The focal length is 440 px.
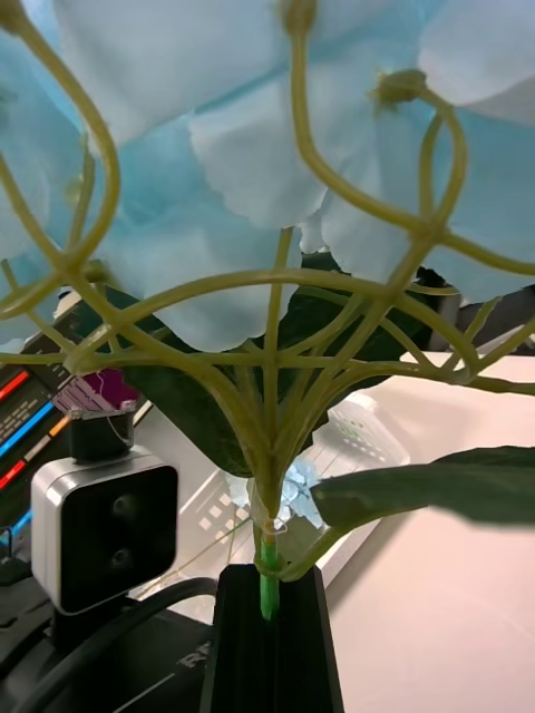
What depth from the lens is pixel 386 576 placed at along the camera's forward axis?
480 millimetres

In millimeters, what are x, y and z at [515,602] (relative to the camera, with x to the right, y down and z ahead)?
(215, 207, 367)

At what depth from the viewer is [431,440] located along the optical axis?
1.922 ft

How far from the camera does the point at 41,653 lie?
14.4 centimetres

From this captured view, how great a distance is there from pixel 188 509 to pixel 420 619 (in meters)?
0.403

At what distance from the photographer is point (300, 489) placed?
58.4 centimetres

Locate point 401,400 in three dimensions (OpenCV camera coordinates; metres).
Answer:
(0.225, 0.069, 0.705)

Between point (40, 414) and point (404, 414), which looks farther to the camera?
point (40, 414)

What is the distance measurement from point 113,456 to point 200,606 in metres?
0.546

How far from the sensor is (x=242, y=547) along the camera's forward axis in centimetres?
70.1

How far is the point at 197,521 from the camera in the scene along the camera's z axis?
28.28 inches

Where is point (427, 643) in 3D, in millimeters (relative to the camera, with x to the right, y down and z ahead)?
(151, 260, 395)

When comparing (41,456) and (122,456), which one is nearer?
(122,456)

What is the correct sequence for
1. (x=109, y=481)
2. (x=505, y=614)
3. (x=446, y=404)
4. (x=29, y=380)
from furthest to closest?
(x=29, y=380) > (x=446, y=404) > (x=505, y=614) > (x=109, y=481)

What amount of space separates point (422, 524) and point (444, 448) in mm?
109

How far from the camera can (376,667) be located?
413 millimetres

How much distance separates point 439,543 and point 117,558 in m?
0.422

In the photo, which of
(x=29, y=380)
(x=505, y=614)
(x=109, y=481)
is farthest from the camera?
(x=29, y=380)

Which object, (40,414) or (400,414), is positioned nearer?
(400,414)

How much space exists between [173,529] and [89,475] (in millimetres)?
38

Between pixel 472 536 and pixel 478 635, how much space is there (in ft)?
0.312

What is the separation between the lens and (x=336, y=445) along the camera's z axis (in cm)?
71.8

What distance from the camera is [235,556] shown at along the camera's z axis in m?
0.696
